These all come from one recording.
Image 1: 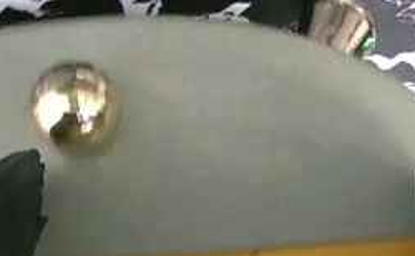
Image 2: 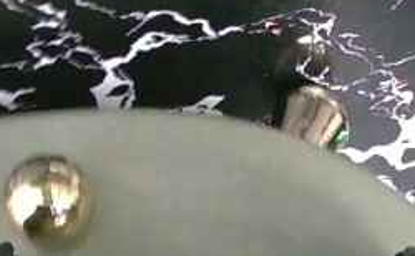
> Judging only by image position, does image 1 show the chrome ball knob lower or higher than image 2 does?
higher
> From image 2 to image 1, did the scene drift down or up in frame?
up
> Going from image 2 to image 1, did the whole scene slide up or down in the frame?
up
